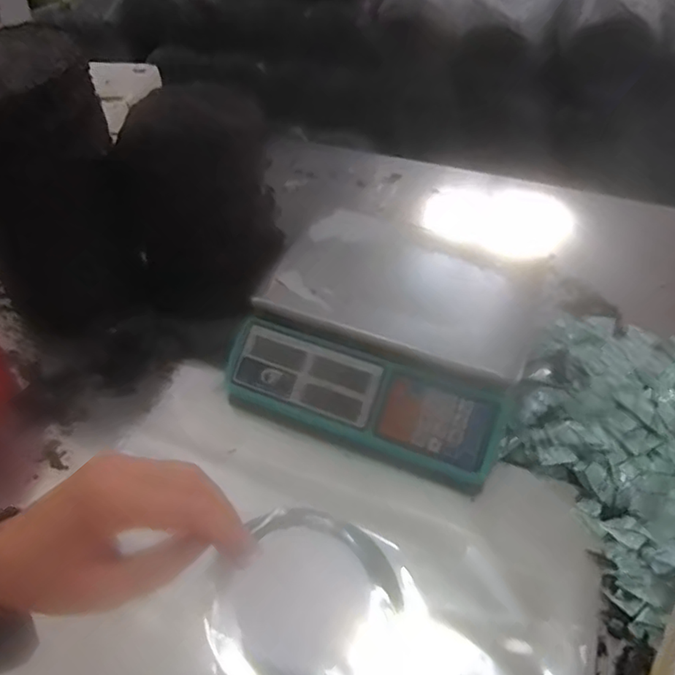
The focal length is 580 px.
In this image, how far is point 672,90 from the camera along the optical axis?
135.2 centimetres

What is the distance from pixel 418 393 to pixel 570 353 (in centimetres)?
21.8

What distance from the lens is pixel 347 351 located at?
70.1 cm

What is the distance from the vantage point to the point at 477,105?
154.9 centimetres

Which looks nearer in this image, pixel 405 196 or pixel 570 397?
pixel 570 397

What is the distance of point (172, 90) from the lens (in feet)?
2.615

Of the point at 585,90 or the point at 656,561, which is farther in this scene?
the point at 585,90

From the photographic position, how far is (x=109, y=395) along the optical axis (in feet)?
2.413

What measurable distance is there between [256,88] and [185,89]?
927mm

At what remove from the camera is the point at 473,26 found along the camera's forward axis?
56.00 inches

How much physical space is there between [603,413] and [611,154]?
3.272ft

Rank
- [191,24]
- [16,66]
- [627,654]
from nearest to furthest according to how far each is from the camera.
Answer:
[627,654] → [16,66] → [191,24]

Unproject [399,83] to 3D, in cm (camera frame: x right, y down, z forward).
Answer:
(16.2, -67.6, 156.1)

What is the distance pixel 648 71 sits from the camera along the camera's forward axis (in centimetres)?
135.6

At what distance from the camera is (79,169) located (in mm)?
698

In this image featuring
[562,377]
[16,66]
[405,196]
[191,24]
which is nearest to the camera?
[16,66]

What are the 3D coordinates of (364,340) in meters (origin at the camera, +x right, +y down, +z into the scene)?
(0.030, 0.003, 0.701)

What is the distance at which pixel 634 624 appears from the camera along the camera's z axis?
23.12 inches

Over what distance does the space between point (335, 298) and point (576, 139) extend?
1.065 m

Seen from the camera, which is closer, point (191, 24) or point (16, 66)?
point (16, 66)

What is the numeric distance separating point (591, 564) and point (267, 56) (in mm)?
1495

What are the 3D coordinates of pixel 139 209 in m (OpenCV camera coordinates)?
(-0.265, -0.171, 0.752)

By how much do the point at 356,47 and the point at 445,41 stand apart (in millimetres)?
227
